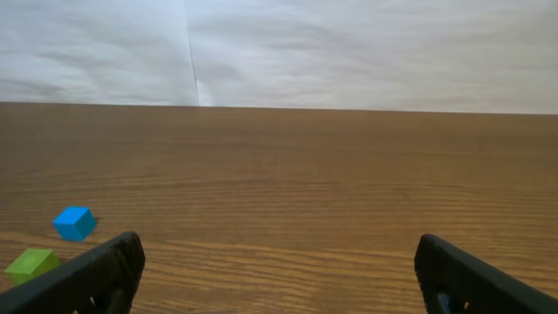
**From the camera's perspective, if the gripper moves sideways to knock the green cube near <37, 261> aside, is the gripper side farthest from the green cube near <37, 261> its left or right?**
right

**Which side edge of the frame is the small blue plastic cube near <74, 223> closest to: right or left?**
left

**Relative to the green cube near <37, 261>, does the gripper go toward or away from it when sliding slightly right in the camera's view?**
away from

